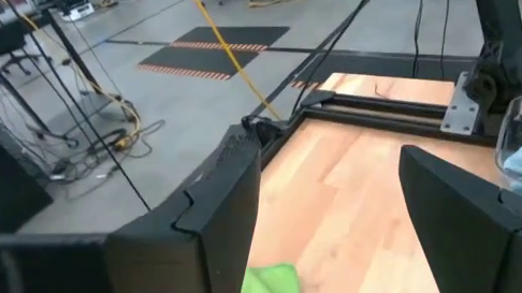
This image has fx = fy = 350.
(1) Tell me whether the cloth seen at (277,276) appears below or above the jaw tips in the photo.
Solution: below
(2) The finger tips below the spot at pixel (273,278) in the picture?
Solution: no
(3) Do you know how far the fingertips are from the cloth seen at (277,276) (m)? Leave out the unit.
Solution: 0.406
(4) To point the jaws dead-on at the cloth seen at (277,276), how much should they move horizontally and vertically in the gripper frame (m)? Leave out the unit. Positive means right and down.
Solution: -0.041, 0.315
